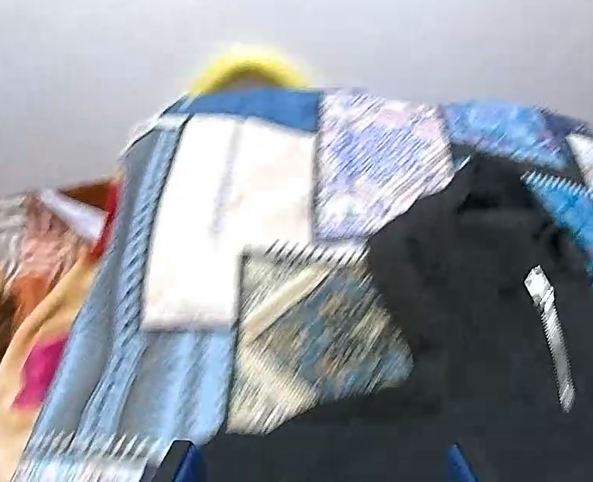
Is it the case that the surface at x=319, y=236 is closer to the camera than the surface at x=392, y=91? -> yep
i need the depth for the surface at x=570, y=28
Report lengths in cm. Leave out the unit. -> 120.4
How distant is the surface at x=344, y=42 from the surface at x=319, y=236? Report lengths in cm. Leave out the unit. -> 94.9
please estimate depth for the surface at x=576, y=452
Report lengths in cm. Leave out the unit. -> 23.5
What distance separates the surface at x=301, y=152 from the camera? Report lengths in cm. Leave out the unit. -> 57.6
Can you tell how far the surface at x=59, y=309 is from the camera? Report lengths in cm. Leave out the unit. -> 46.8
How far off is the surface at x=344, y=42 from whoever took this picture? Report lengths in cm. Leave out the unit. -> 125.2
